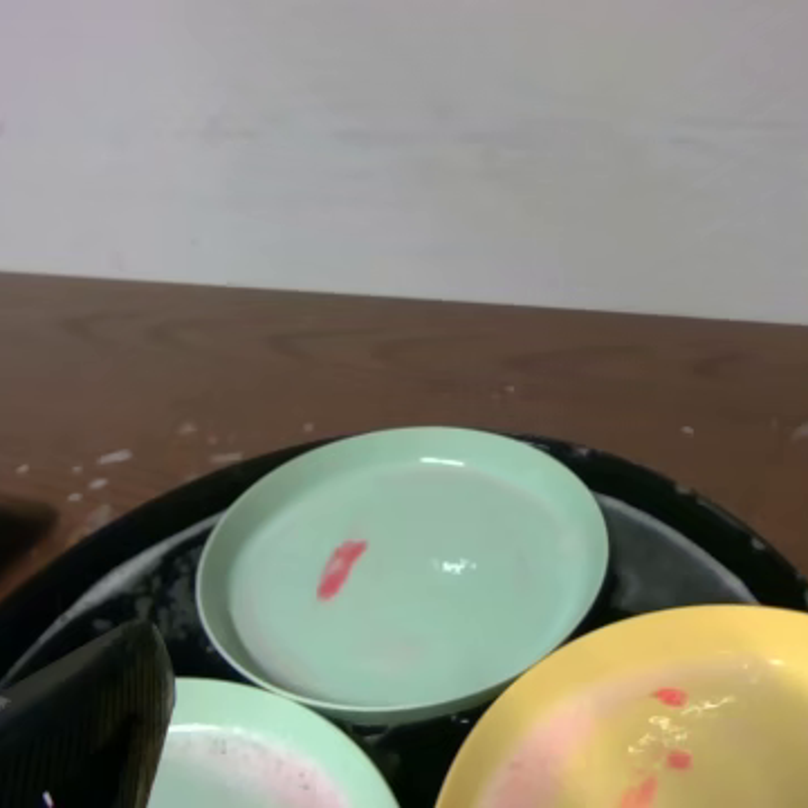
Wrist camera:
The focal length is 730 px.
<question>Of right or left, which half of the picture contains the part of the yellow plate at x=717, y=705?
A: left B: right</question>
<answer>B</answer>
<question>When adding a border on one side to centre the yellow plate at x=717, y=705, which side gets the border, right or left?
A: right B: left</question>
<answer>A</answer>
